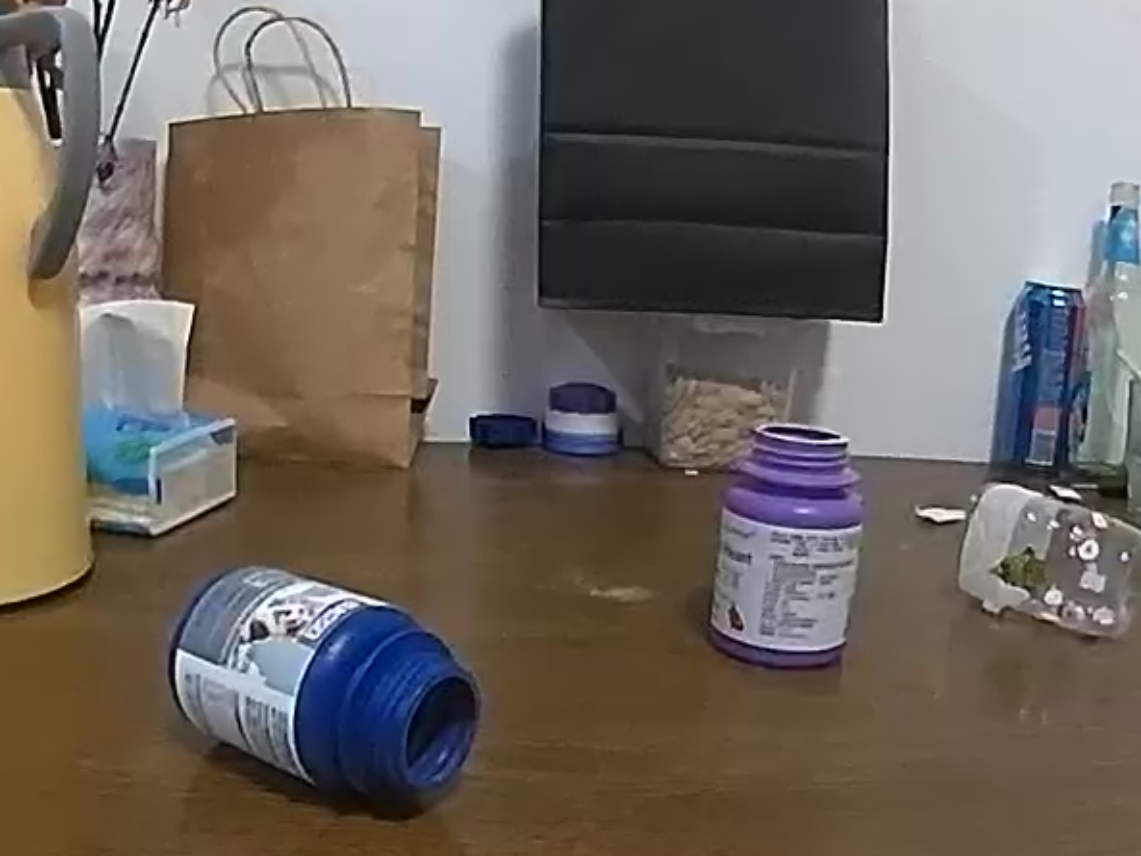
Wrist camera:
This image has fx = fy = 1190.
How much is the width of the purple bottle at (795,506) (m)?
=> 0.062 metres wide.
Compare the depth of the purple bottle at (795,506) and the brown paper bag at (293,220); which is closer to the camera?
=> The purple bottle is closest.
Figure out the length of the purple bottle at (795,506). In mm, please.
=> About 104 millimetres, I think.
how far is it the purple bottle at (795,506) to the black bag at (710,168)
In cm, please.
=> About 39.4 centimetres, straight-line.
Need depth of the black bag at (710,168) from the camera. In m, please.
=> Estimated at 0.780 metres.
